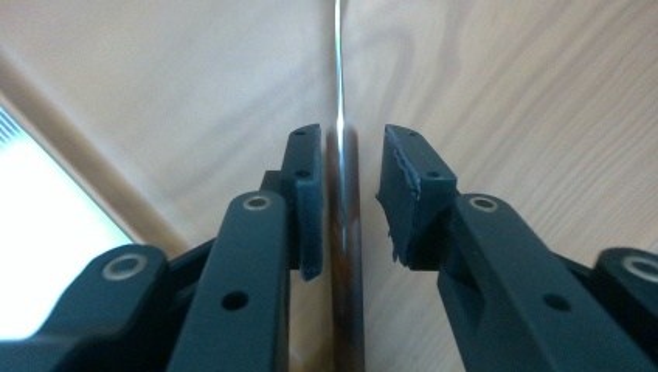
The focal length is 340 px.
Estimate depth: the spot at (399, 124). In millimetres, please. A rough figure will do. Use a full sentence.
In camera coordinates, the spot at (399, 124) has a depth of 126 mm.

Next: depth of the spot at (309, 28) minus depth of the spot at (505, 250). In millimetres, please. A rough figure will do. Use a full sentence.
The depth of the spot at (309, 28) exceeds that of the spot at (505, 250) by 60 mm.

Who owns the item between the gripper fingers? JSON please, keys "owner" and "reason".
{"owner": null, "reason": "can't tell, nothing in the photo shows who owns it"}

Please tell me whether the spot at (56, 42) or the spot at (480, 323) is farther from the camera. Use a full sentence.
Comparing the spot at (56, 42) with the spot at (480, 323), the object at greater depth is the spot at (56, 42).

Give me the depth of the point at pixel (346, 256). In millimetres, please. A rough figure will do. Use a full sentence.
Seen from the camera, the point at pixel (346, 256) lies at a depth of 117 mm.

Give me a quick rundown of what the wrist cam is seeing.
Two dark gripper jaws are open on either side of a slim utensil-like object with a brown section and a shiny metal section. It's over a pale wood-grain surface, and there's a very bright patch at the left. The image is somewhat blurry.

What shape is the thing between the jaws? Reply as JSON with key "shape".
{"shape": "long, thin and straight, like a rod"}

